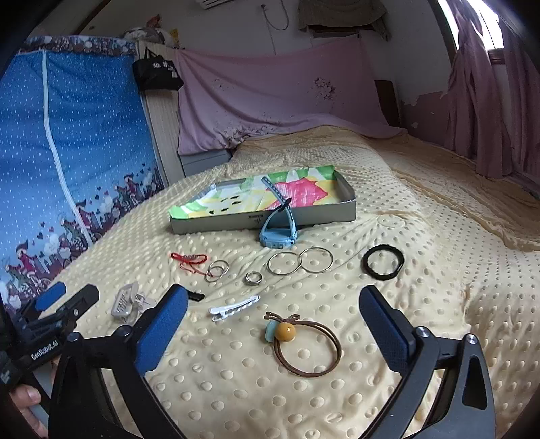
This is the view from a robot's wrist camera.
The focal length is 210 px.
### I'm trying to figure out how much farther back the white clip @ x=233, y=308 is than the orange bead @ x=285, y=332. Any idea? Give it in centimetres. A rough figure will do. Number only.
5

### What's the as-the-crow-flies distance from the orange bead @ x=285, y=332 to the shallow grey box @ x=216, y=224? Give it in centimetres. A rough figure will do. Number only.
24

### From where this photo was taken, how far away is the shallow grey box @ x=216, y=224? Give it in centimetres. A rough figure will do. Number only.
35

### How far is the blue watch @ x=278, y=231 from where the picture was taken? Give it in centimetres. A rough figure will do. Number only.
33

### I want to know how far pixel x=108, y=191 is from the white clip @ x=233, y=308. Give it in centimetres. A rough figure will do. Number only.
104

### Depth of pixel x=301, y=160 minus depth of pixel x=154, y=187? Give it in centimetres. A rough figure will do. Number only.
-35

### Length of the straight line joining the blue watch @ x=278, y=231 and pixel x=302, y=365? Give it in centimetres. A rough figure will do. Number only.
22

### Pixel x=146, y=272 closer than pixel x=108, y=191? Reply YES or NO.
YES.

